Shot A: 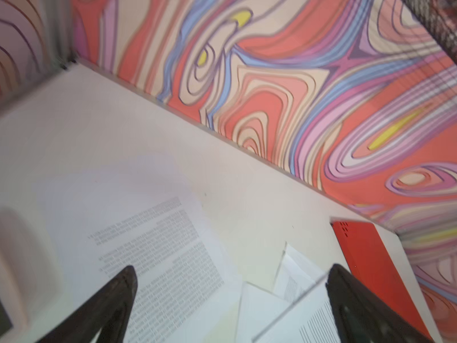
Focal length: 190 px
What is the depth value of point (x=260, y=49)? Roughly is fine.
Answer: 0.38 metres
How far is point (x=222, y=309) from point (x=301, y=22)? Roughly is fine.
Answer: 0.48 metres
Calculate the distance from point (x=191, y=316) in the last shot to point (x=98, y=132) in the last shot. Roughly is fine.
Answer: 0.33 metres
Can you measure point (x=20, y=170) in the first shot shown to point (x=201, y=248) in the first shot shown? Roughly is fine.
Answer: 0.28 metres
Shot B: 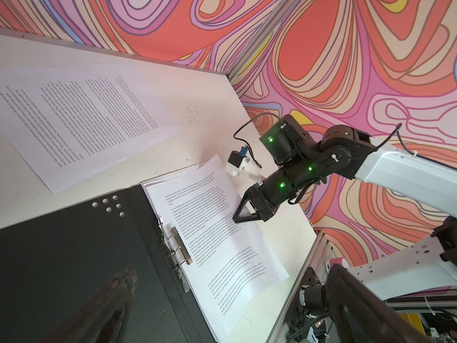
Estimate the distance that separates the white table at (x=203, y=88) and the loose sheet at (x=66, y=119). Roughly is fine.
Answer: 0.42 metres
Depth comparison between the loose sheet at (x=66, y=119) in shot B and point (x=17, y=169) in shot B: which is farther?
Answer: the loose sheet at (x=66, y=119) in shot B
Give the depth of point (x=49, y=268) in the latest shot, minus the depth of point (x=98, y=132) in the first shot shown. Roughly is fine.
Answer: -0.10 metres
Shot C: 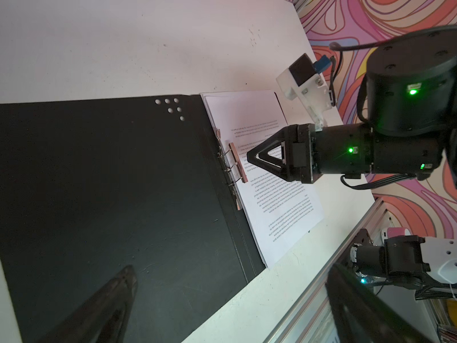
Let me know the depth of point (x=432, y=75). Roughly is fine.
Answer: 0.14 metres
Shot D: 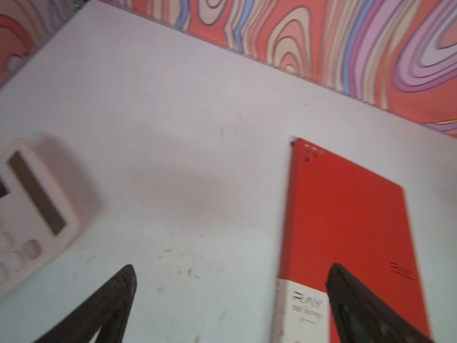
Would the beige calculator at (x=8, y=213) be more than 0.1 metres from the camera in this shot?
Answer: yes
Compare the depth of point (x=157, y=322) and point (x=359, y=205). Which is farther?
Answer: point (x=359, y=205)
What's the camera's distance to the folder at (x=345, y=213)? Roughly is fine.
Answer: 0.32 metres
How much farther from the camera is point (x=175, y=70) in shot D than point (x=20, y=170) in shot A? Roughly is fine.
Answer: 0.09 metres
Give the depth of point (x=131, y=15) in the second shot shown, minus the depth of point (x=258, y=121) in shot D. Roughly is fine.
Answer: 0.09 metres
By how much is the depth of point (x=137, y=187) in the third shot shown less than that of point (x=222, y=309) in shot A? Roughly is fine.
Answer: 0.05 metres
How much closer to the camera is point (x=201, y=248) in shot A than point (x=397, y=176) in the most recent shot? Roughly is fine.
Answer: 0.06 metres
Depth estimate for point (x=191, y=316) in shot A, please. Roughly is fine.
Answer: 0.28 metres
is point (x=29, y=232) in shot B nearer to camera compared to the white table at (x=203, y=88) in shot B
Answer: yes
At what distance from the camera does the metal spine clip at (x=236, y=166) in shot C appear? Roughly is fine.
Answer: 0.34 metres
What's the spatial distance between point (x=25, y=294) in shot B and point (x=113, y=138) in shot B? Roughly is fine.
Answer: 0.25 metres
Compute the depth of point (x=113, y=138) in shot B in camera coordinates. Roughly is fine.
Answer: 0.38 metres
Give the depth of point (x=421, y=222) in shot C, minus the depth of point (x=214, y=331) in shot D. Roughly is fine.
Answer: 0.38 metres
